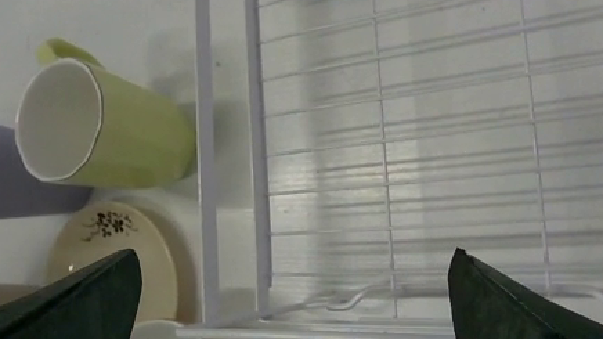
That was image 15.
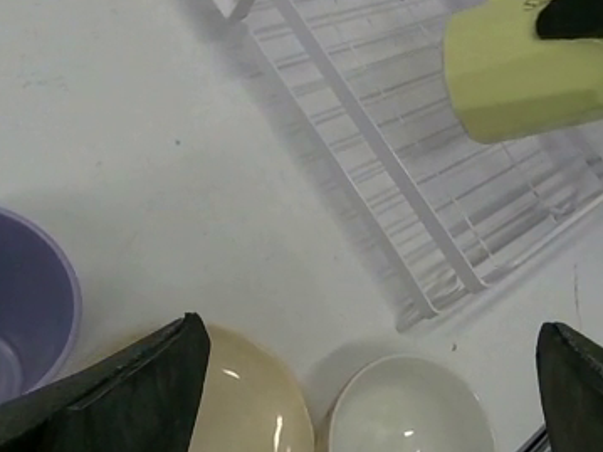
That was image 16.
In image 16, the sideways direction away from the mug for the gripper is left.
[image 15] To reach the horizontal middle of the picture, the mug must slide right.
